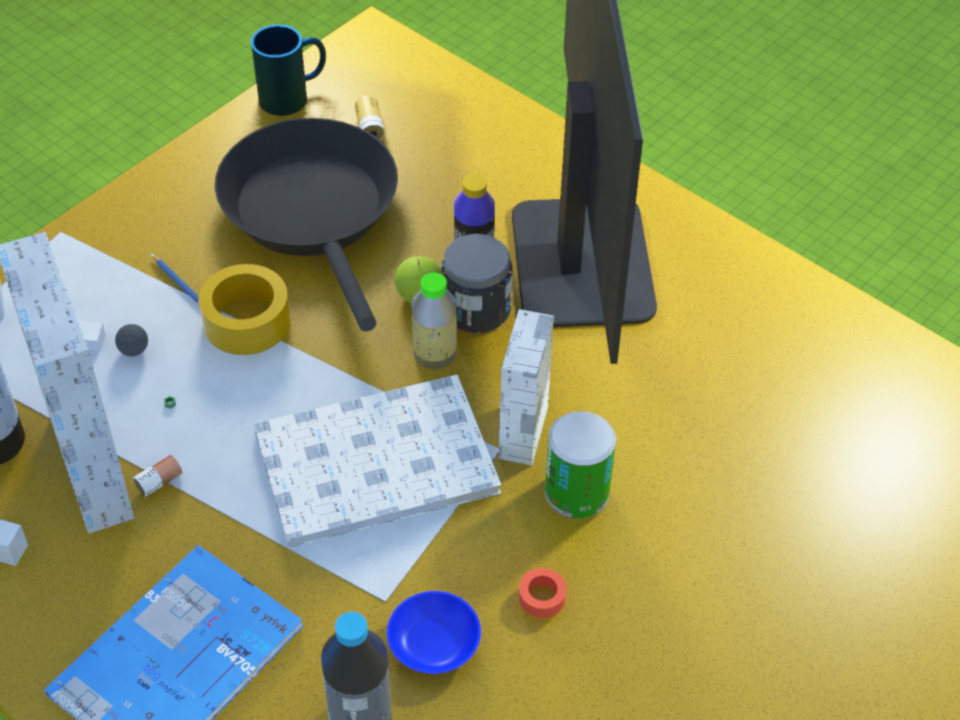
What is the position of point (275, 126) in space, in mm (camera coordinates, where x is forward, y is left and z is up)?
(2190, 276, 316)

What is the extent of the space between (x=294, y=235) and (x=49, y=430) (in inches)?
16.32

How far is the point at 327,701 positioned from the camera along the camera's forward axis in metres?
1.618

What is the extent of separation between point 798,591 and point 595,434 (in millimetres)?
282

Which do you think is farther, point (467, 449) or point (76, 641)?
point (467, 449)

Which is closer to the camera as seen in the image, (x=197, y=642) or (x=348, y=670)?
(x=348, y=670)

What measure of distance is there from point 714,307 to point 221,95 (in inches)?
59.33

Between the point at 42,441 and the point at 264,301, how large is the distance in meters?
0.326

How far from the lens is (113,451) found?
1.730 m

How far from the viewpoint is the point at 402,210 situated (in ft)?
7.052

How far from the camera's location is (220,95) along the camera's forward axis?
3.227 m

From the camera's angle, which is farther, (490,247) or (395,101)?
(395,101)

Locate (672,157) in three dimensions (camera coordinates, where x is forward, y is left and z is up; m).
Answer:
(3.123, -0.371, 0.390)

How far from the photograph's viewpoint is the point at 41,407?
1.930 meters

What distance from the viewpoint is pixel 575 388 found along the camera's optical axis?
195.7cm

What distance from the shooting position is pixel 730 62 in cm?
330.6

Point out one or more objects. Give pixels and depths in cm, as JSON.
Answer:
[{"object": "bottle", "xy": [434, 323], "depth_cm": 191.0}]

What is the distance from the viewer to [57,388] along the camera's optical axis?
5.329 feet
